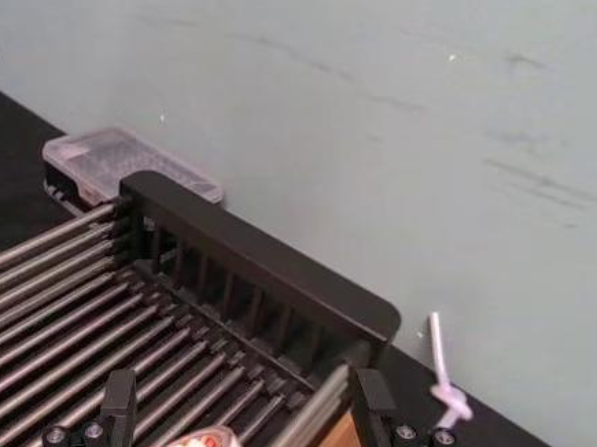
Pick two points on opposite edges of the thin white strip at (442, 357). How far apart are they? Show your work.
Real size ≈ 7.6 cm
Edges: (434, 311), (455, 423)
Size in pixels = √((455 - 434)² + (423 - 311)²) = 114 px
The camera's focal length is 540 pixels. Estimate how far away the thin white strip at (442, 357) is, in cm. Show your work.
Distance = focal length × real size / size in pixels = 540 × 7.6 / 114 = 36.0 cm
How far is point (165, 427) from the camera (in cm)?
32.2
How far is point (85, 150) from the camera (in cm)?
50.0
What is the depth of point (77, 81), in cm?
59.6
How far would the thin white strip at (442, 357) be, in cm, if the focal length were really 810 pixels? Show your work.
Distance = focal length × real size / size in pixels = 810 × 7.6 / 114 = 54.0 cm
